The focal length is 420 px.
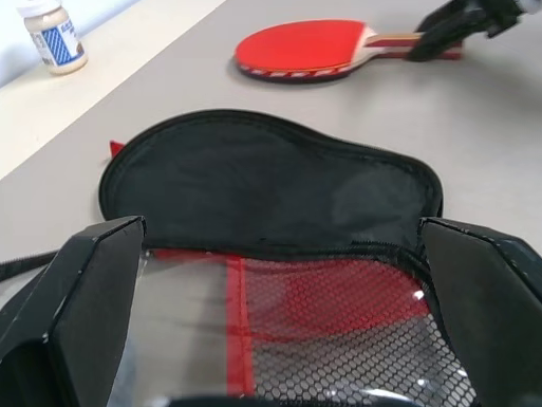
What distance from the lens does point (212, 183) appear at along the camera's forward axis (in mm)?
353

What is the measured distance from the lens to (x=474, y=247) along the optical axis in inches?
3.27

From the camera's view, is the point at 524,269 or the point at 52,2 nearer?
the point at 524,269

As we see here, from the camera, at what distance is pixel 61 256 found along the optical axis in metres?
0.07

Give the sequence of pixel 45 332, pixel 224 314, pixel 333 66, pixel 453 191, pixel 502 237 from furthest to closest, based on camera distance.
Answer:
pixel 333 66
pixel 453 191
pixel 224 314
pixel 502 237
pixel 45 332

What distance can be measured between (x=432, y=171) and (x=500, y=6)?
0.583 feet

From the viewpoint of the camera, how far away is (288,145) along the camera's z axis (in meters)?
0.38

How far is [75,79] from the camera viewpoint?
59.6 centimetres

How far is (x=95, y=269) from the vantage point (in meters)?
0.07

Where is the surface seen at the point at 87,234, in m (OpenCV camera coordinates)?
(-0.036, 0.006, 0.079)

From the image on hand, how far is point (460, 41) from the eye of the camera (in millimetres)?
422

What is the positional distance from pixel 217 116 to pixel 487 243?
1.198 feet

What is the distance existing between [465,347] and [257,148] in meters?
0.31

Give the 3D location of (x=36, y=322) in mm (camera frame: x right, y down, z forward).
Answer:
(-34, 17, 58)

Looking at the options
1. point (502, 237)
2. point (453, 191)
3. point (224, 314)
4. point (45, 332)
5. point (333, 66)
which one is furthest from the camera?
point (333, 66)

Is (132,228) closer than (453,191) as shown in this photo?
Yes

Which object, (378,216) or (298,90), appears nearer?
(378,216)

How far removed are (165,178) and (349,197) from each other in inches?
6.22

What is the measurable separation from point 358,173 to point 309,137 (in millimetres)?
62

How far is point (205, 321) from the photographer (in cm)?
23.9

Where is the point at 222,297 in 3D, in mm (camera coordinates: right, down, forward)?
(-29, 56, 249)

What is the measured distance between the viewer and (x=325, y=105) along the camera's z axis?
0.43m

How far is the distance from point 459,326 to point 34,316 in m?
0.08
